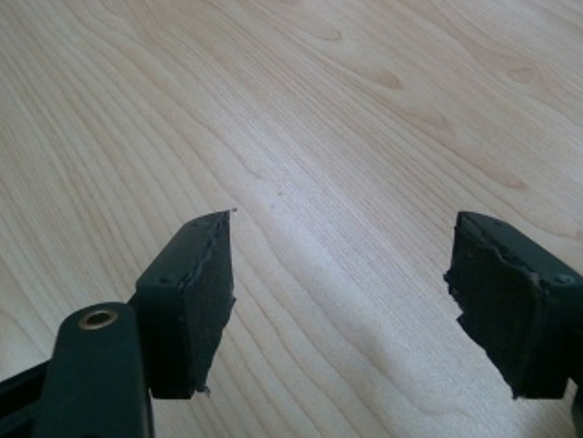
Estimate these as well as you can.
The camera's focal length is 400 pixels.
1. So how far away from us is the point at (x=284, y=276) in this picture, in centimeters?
In camera coordinates, the point at (x=284, y=276) has a depth of 17.6 centimeters.
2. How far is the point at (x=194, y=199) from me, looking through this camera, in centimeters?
Along the camera's viewing axis, the point at (x=194, y=199) is 19.6 centimeters out.
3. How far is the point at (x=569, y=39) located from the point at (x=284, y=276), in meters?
A straight line from the point at (x=569, y=39) to the point at (x=284, y=276) would be 0.217 meters long.
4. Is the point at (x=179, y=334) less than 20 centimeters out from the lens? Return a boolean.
True
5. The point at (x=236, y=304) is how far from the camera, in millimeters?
From the lens, the point at (x=236, y=304) is about 172 millimeters away.
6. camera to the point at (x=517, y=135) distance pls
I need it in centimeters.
Along the camera's viewing axis, the point at (x=517, y=135) is 19.9 centimeters out.
